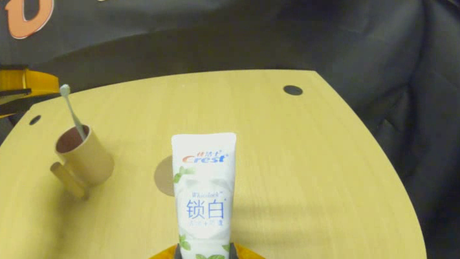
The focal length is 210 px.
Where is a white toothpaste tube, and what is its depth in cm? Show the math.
Position in the image: (204, 151)
Opposite edges: (178, 228), (230, 228)
Size in the image = 230 - 178 = 52 px
Physical size ~ 3.0 cm
Distance = focal length * physical size / size in the image = 210 * 3.0 / 52 = 12.1 cm
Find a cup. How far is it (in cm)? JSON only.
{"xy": [83, 170], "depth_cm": 31.5}
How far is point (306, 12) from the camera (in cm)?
40.6
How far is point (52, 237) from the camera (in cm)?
27.2
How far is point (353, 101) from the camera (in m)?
0.640
